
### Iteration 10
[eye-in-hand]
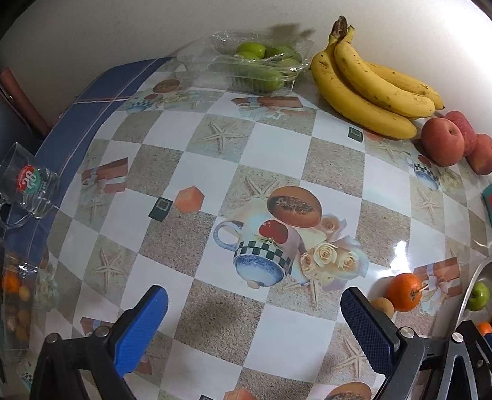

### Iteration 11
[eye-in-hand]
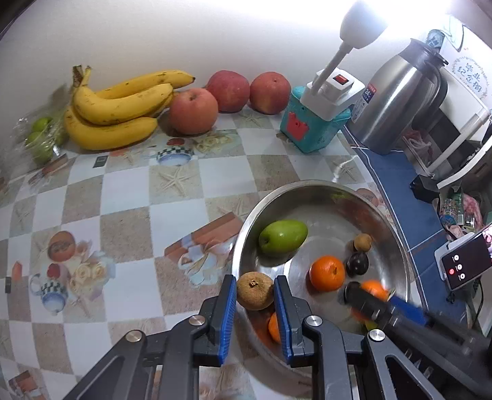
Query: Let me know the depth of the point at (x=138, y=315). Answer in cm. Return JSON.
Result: {"result_cm": 16.6}
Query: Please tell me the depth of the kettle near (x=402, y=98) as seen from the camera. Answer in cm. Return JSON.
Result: {"result_cm": 28.1}
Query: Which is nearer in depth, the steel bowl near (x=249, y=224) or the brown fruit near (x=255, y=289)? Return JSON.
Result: {"result": "brown fruit"}
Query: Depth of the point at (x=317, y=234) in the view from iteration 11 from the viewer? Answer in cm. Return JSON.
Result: {"result_cm": 24.9}
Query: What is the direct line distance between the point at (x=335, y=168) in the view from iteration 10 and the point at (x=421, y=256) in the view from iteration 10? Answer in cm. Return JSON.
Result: {"result_cm": 14.0}
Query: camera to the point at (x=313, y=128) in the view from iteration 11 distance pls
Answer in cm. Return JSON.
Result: {"result_cm": 27.9}
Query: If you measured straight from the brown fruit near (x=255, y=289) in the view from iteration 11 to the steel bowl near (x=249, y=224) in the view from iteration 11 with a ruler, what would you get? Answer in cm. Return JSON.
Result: {"result_cm": 9.2}
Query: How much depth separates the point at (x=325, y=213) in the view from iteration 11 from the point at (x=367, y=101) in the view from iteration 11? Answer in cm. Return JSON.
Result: {"result_cm": 7.6}
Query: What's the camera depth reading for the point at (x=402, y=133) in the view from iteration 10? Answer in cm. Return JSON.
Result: {"result_cm": 21.0}
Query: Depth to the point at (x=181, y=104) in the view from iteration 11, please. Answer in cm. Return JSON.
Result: {"result_cm": 25.9}
